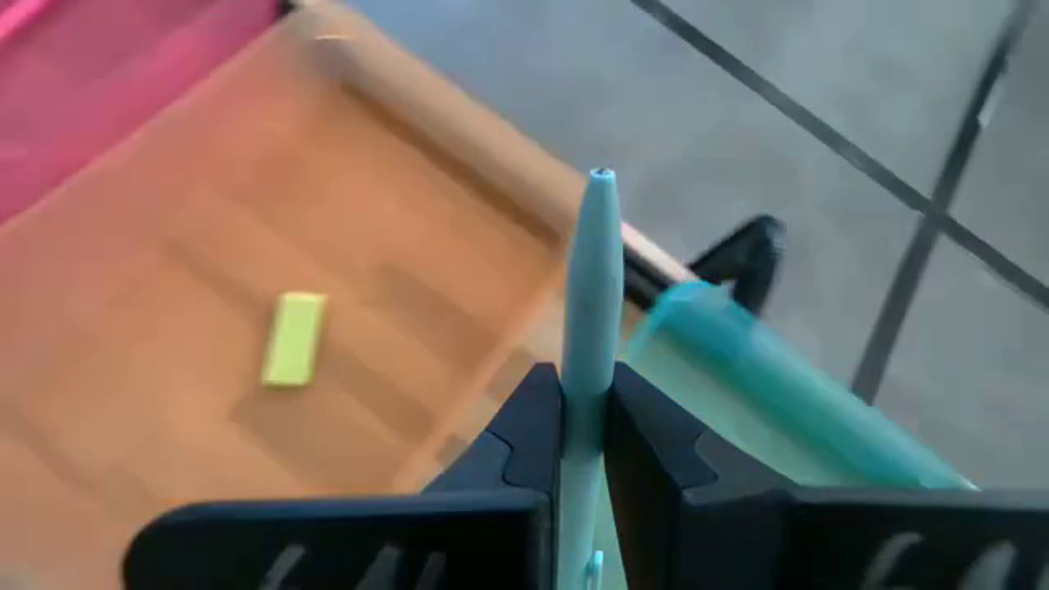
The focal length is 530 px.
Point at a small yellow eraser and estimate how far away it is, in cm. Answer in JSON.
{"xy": [300, 305], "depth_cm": 27.4}
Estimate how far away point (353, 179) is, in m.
0.309
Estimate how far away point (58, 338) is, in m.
0.250
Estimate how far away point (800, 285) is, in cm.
143.1
